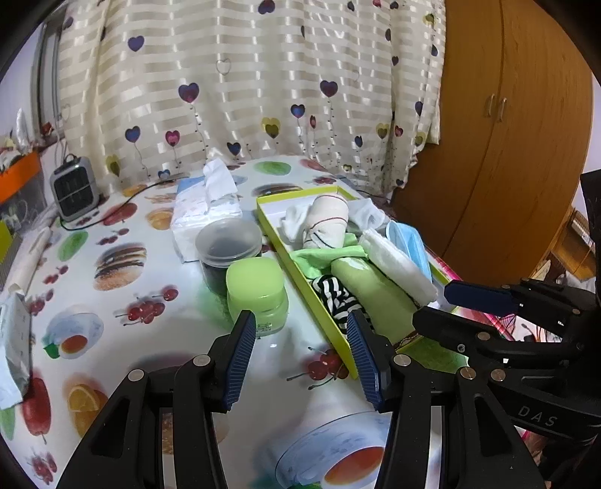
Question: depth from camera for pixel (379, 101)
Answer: 73.0 centimetres.

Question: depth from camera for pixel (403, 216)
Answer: 110.4 centimetres.

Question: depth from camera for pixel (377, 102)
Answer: 72.9 centimetres.

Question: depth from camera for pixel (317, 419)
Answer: 15.3 centimetres.

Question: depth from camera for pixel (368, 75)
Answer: 63.6 centimetres.

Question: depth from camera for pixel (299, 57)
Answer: 50.1 centimetres.

